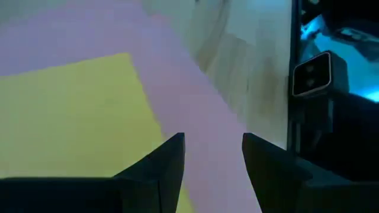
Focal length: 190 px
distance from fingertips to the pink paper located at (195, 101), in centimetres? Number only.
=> 8.1
